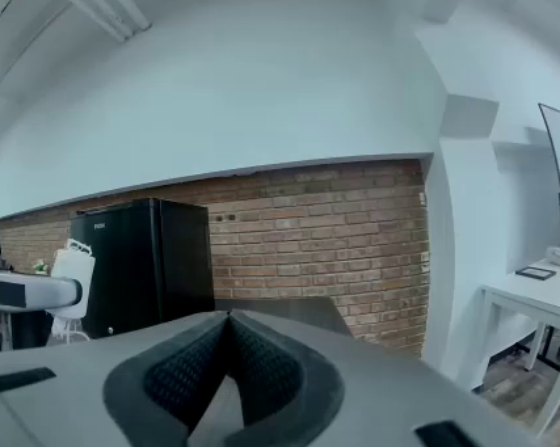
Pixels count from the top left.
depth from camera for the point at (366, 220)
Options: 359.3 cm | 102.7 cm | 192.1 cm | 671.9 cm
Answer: 102.7 cm
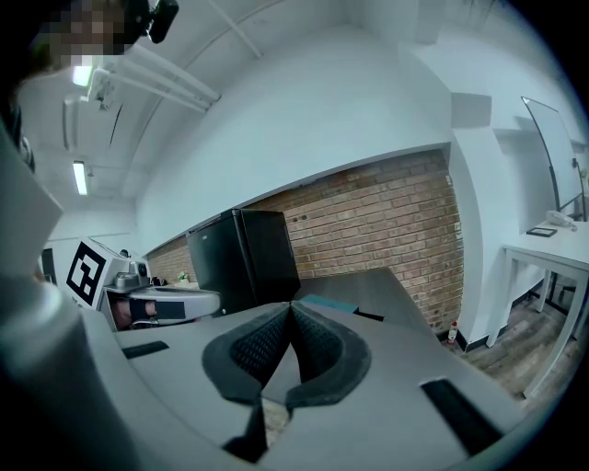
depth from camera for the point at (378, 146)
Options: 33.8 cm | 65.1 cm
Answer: 65.1 cm
